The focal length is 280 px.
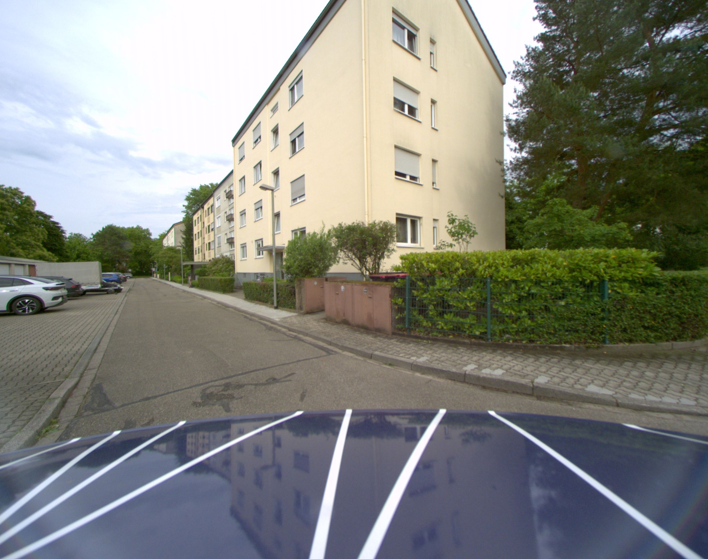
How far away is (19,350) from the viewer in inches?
249

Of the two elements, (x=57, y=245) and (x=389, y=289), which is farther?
(x=57, y=245)

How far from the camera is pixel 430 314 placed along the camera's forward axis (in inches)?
251

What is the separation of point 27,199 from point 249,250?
38.3 meters

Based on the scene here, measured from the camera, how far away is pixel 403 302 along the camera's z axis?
228 inches

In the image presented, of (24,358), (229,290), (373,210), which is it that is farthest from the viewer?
(229,290)

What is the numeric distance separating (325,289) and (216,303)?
28.6 ft

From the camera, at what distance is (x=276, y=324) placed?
8322mm

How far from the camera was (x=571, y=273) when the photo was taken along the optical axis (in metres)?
4.57

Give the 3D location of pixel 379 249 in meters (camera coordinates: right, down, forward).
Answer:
(0.65, -0.77, 7.08)

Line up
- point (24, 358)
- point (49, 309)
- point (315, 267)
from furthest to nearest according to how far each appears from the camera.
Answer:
point (49, 309) → point (315, 267) → point (24, 358)

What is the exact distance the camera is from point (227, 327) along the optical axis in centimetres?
830

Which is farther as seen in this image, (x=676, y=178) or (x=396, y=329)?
(x=676, y=178)

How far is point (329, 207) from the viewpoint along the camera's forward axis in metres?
12.6

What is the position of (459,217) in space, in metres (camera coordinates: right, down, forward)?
(5.31, -3.12, 13.99)

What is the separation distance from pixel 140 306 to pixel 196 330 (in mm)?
8761

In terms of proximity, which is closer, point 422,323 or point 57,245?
point 422,323

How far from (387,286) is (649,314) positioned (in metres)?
4.39

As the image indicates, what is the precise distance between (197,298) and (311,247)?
452 inches

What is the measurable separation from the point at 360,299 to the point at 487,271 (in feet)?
8.93

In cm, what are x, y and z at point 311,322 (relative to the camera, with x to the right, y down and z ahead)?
(-128, 127, 821)

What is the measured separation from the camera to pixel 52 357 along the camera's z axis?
5.63 m

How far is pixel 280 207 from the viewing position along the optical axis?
16.9m
